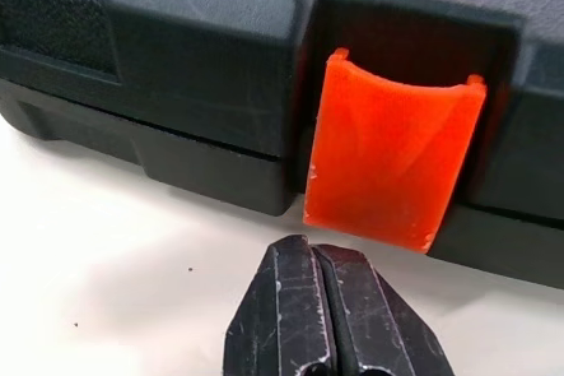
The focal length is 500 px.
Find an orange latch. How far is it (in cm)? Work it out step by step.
Pixel: (390, 148)
Opposite edges: (314, 137), (463, 166)
Apparent size = √((463 - 314)² + (166 - 137)²) = 152 px
Real size ≈ 2.8 cm
Distance from the camera = focal length · real size / apparent size = 500 · 2.8 / 152 = 9.2 cm
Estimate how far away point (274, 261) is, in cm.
8.3
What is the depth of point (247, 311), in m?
0.070
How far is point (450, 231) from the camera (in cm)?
10.9
